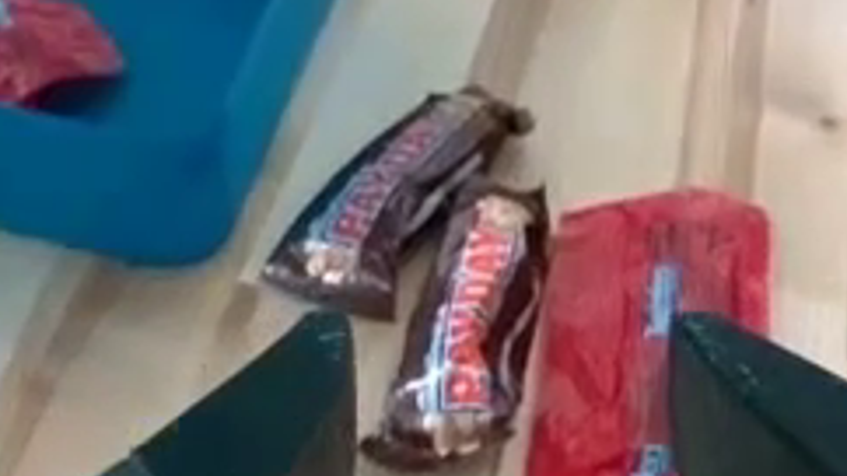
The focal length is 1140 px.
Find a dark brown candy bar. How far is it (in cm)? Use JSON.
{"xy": [460, 376], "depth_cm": 29.0}
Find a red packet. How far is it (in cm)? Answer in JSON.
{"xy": [663, 253], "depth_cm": 33.2}
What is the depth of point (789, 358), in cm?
9.4
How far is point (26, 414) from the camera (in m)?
0.304
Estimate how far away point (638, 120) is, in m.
0.379
